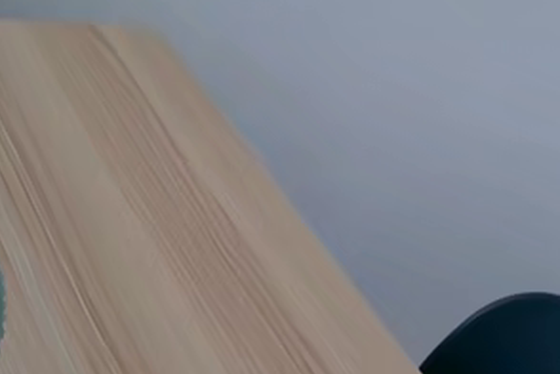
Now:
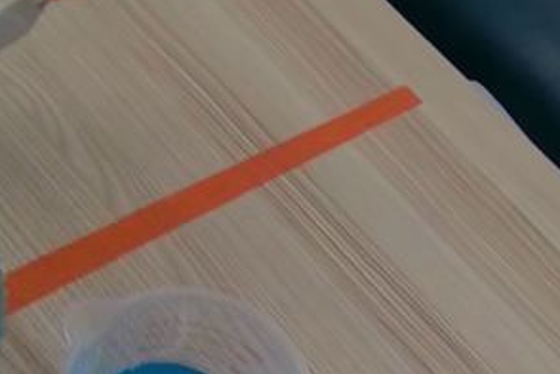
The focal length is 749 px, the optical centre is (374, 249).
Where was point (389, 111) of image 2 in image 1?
out of view
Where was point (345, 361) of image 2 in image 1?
out of view
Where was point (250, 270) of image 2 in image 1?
out of view
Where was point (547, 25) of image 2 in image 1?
out of view
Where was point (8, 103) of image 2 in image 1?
out of view
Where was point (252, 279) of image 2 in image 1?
out of view
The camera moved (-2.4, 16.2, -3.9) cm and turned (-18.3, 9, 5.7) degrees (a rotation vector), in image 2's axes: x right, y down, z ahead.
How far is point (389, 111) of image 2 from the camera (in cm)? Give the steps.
In image 1: out of view, so can't triangulate
Estimated depth ~ 54.5 cm
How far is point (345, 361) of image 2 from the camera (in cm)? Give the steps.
In image 1: out of view, so can't triangulate
Estimated depth ~ 41.1 cm
